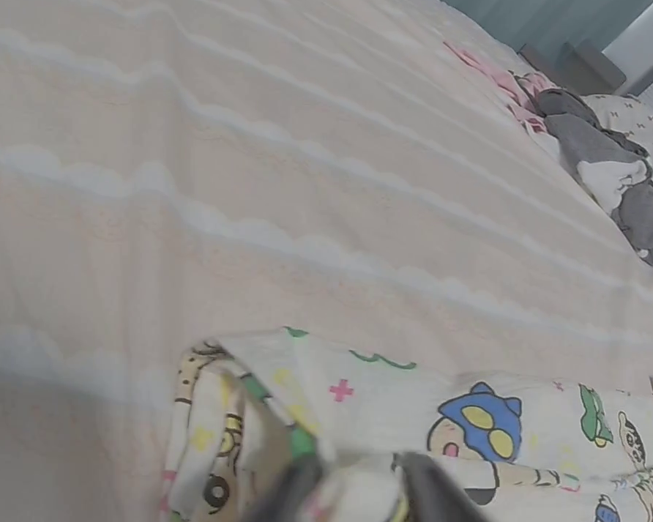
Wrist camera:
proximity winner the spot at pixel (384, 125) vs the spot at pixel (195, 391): spot at pixel (195, 391)
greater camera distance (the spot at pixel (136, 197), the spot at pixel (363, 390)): spot at pixel (136, 197)
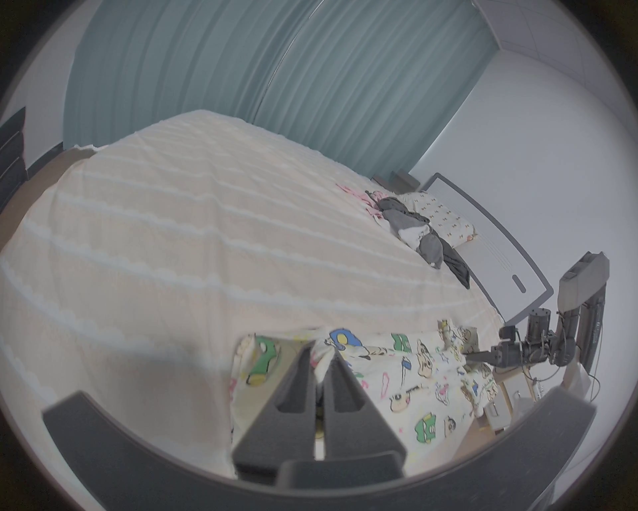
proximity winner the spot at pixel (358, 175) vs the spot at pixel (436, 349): spot at pixel (436, 349)
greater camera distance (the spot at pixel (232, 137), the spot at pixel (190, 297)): spot at pixel (232, 137)
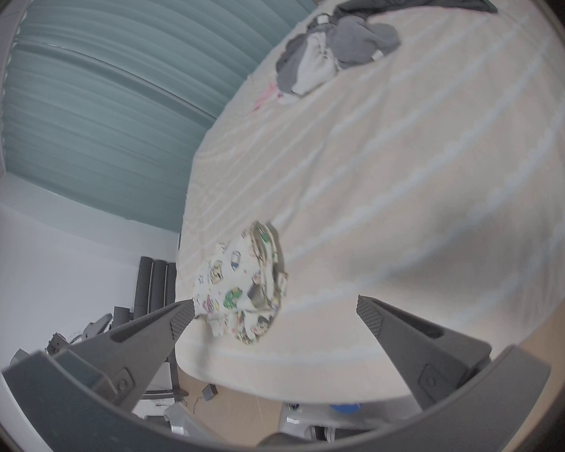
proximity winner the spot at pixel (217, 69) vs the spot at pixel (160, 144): spot at pixel (217, 69)
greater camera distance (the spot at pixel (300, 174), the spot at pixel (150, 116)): spot at pixel (150, 116)
